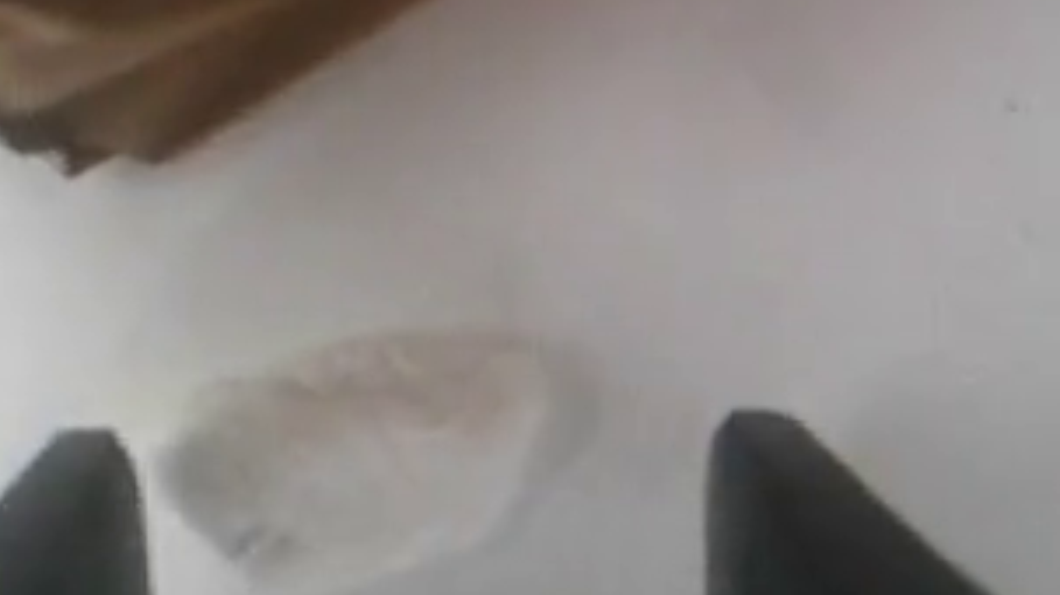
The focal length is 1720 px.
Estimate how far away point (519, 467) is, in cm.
13.8
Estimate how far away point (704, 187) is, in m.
0.137
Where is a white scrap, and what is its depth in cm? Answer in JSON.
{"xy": [348, 460], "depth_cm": 13.8}
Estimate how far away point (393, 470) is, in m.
0.138
